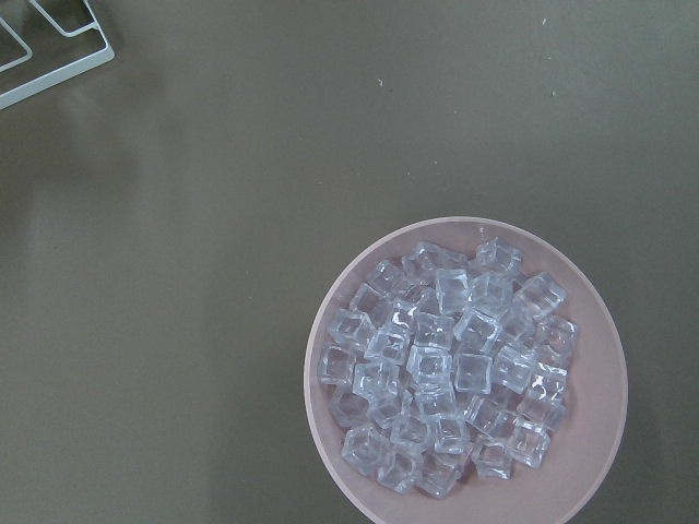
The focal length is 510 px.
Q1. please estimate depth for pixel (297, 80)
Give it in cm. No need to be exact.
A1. about 44 cm

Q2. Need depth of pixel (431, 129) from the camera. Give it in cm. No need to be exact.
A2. about 44 cm

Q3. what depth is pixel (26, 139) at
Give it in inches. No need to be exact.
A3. about 16 in

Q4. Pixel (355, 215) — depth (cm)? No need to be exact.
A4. about 42 cm

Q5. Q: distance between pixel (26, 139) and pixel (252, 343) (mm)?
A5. about 249 mm

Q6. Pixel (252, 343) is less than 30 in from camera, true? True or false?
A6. true

